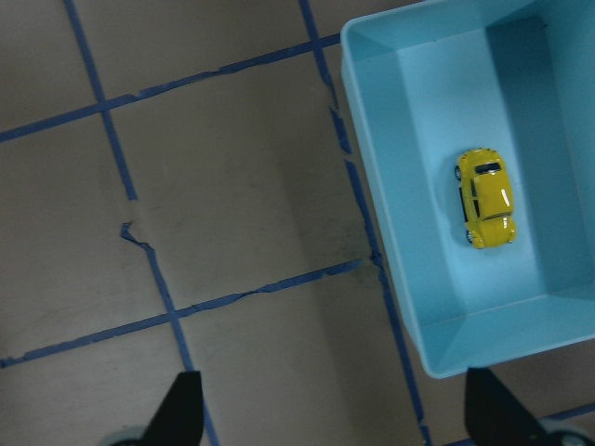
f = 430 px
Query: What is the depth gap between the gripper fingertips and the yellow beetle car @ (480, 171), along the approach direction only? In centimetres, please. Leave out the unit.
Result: 28.4
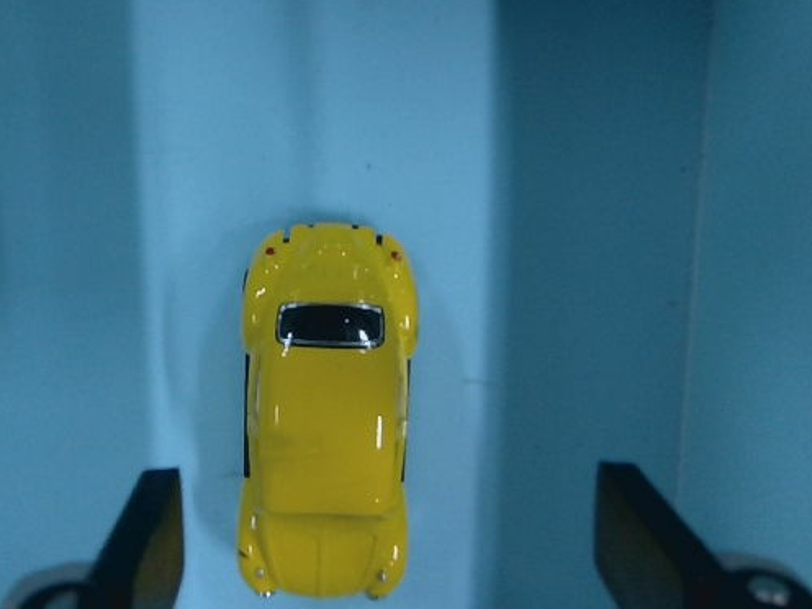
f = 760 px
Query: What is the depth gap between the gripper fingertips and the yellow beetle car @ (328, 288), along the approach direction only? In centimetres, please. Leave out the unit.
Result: 4.6
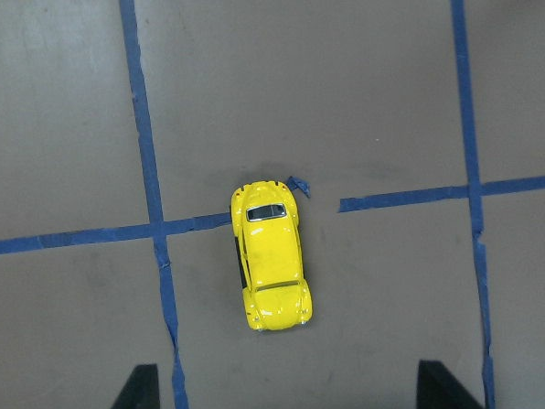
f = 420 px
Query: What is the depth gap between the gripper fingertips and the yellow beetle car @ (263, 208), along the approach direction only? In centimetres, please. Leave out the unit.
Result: 13.1
